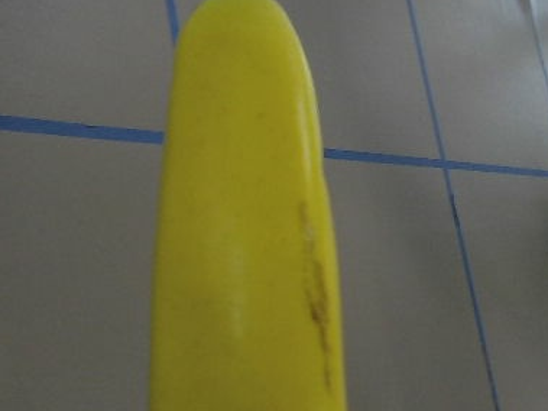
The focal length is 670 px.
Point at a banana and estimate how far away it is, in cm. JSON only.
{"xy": [246, 407], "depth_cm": 11.5}
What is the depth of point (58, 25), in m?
0.450
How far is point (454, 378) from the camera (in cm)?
65.0
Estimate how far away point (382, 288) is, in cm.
60.9
